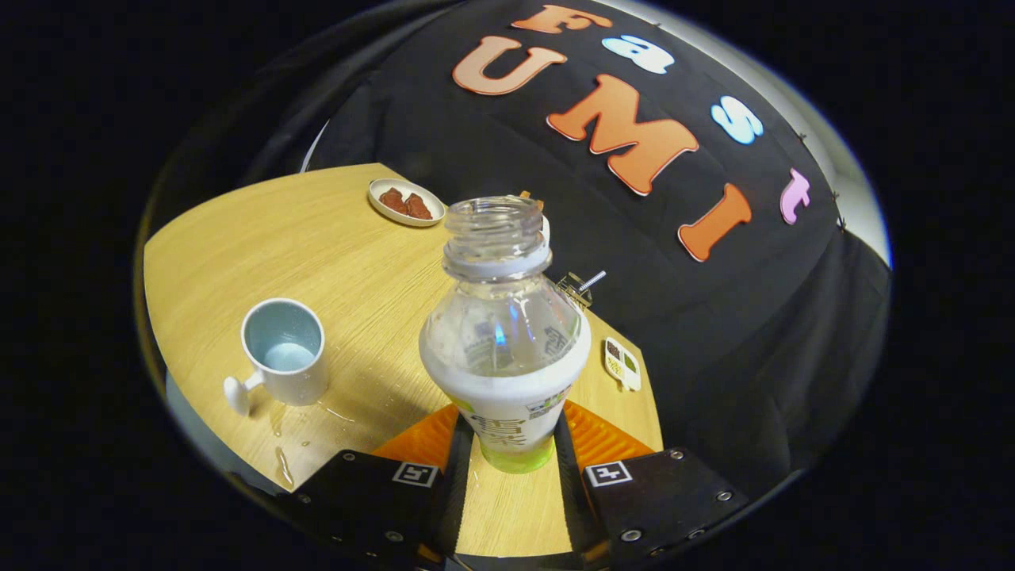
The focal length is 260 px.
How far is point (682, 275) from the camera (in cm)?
64.0
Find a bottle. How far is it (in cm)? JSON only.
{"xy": [505, 335], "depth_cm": 7.4}
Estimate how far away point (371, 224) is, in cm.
45.7
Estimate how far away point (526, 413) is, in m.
0.080
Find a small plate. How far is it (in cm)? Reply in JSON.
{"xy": [382, 185], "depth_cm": 56.2}
